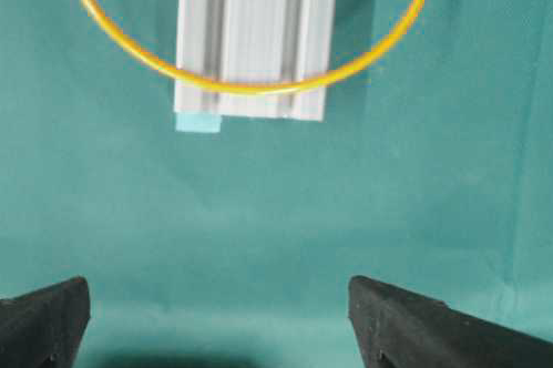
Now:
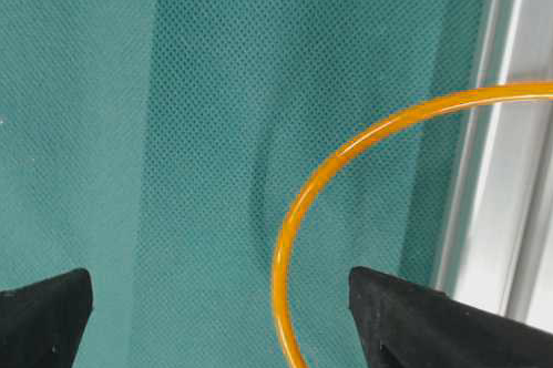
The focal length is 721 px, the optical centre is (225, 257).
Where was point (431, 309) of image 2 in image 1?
on the gripper
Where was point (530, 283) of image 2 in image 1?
out of view
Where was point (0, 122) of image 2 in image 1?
out of view
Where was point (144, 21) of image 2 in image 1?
out of view
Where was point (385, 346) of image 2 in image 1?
on the gripper
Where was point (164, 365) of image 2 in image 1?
out of view
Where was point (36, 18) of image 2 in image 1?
out of view
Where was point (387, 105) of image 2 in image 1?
out of view
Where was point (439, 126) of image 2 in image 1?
out of view
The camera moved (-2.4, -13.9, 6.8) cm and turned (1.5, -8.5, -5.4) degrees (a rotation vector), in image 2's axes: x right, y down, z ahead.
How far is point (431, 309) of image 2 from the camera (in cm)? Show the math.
Match in image 1: it moves with the camera, so can't triangulate
Estimated depth: about 11.6 cm
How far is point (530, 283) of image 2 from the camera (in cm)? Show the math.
Match in image 1: out of view, so can't triangulate
Estimated depth: about 19.3 cm
